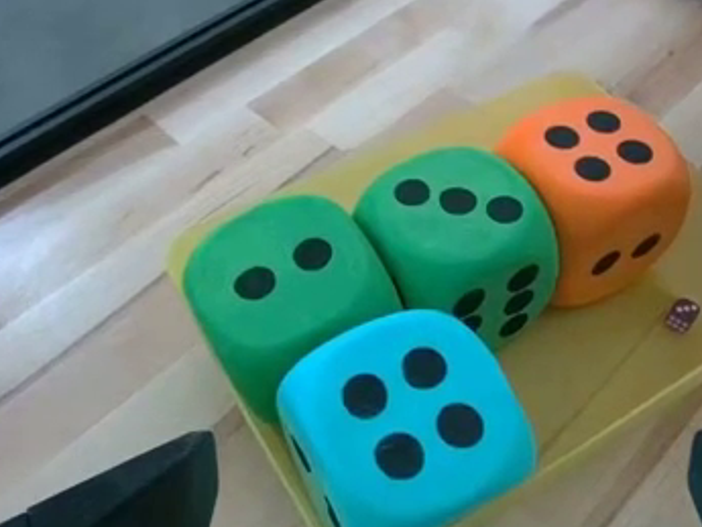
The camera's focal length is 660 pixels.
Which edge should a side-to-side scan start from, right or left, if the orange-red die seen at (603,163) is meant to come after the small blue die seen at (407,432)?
Left.
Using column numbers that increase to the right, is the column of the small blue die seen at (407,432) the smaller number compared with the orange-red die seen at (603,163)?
Yes.
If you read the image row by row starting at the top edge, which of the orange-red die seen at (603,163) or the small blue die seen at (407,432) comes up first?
The orange-red die.
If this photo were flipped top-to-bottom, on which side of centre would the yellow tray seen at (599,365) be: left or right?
Right.
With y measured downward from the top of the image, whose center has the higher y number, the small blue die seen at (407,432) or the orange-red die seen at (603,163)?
The small blue die.
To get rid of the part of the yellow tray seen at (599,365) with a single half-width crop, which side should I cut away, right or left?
Right.
